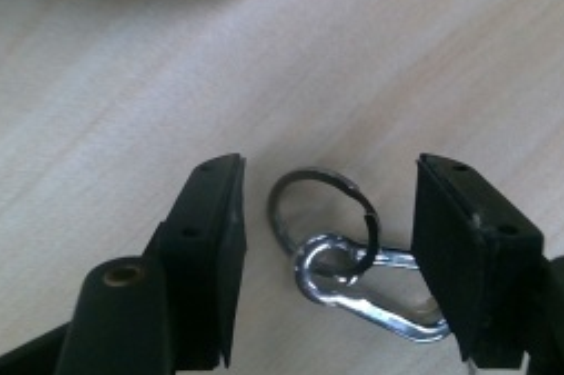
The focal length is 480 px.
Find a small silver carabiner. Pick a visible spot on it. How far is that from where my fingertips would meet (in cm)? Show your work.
Where the fingertips would meet: pixel (325, 194), depth ≈ 11.4 cm
Small silver carabiner: pixel (325, 278), depth ≈ 12.6 cm
Forward = object depth - fingertip depth = 12.6 - 11.4 = 1.2 cm
Right of the fingertips ≈ 0.1 cm
Down from the fingertips ≈ 2.3 cm
Total distance = sqrt(forward^2 + right^2 + down^2) = sqrt(1.2^2 + 0.1^2 + 2.3^2) = 2.6 cm
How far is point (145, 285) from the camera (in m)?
0.066
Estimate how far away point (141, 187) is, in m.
0.124
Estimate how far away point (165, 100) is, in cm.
12.3
